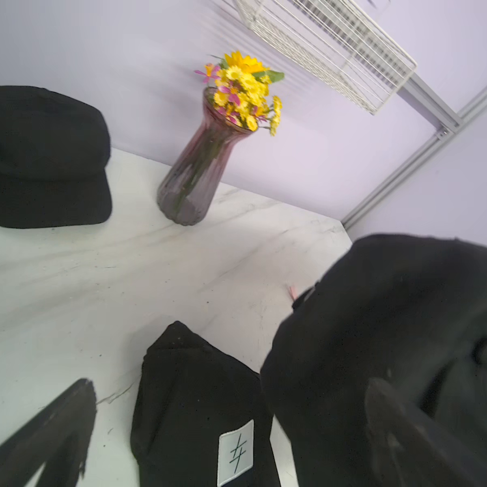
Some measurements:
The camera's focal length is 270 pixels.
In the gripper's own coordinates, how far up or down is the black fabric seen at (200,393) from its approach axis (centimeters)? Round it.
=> 18 cm down.
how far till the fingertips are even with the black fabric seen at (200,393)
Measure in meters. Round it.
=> About 0.13 m.
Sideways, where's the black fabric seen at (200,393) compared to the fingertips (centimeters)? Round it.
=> 4 cm to the left.
